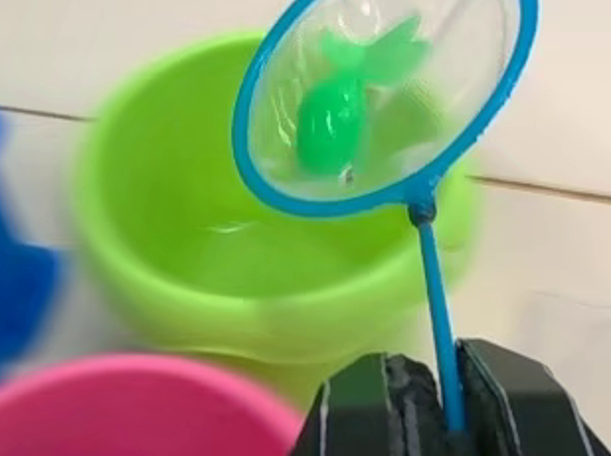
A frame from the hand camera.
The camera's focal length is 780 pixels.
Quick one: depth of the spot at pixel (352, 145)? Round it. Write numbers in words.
eighteen centimetres
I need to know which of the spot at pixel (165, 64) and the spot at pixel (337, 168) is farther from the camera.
the spot at pixel (165, 64)
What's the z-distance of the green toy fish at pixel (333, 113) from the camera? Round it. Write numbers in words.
nineteen centimetres
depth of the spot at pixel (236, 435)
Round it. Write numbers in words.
eighteen centimetres
